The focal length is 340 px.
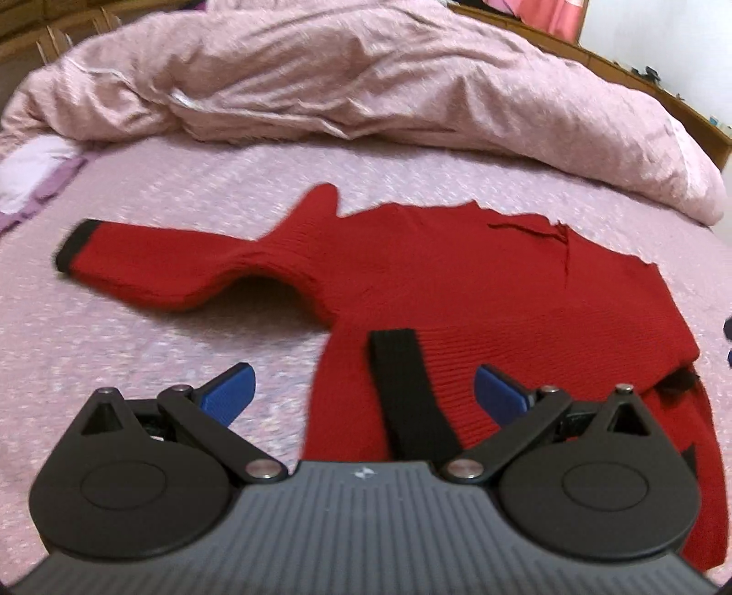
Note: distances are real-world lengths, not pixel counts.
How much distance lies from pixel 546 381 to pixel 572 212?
343mm

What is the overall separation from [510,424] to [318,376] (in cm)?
18.0

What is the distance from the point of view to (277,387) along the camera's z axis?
0.788ft

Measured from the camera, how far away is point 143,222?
356 millimetres

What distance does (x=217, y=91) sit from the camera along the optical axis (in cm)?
45.5

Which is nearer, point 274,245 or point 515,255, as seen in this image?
point 274,245

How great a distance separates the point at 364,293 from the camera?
0.30 meters

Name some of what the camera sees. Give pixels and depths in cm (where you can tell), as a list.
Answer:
- rumpled pink duvet (366, 78): 46.9 cm
- pale pillow (32, 165)
- floral sheet (137, 357): 23.7 cm
- red knitted sweater (457, 284): 32.1 cm

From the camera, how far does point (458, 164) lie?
51.3 cm

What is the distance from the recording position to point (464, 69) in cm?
44.9

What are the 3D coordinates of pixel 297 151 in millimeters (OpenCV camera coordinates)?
(-104, -213, 494)

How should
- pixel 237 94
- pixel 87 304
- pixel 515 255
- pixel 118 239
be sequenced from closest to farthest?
pixel 87 304 → pixel 118 239 → pixel 515 255 → pixel 237 94

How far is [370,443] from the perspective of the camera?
0.21m

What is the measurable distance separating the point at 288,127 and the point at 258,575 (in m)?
0.55

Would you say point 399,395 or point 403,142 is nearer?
point 399,395

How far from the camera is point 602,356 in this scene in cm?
27.0

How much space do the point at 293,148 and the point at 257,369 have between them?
38.0cm

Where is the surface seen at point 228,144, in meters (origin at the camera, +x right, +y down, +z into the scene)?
(-0.227, -0.242, 0.506)
